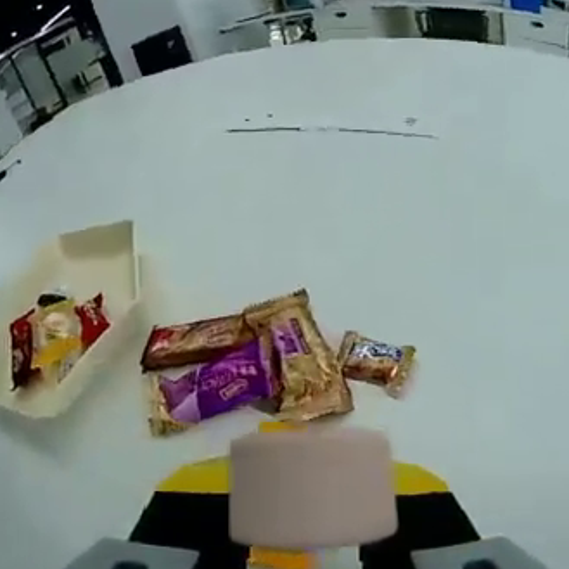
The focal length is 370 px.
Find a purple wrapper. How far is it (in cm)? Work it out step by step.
Position in the image: (225, 384)
Edges: (209, 363), (227, 410)
Size in pixels = sqrt((227 - 209)^2 + (410 - 363)^2) = 50 px
True size: about 2.9 cm
Distance from the camera = focal length * true size / size in pixels = 370 * 2.9 / 50 = 21.5 cm
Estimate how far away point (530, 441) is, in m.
0.152
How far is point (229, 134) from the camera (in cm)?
47.0
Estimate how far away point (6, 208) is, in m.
0.602
